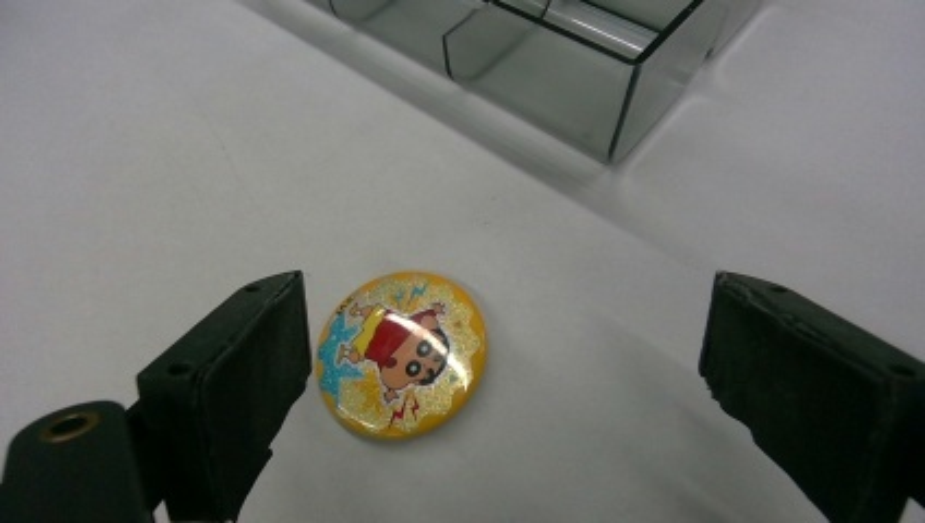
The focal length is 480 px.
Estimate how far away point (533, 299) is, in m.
0.127
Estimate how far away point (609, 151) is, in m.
0.133
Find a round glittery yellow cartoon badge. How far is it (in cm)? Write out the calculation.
Location: (402, 347)
Endpoints: (401, 273), (401, 436)
Span in the image = 436 - 273 = 163 px
Actual span ≈ 4.1 cm
Distance from the camera = focal length * actual span / span in the image = 480 * 4.1 / 163 = 12.1 cm
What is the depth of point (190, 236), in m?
0.146
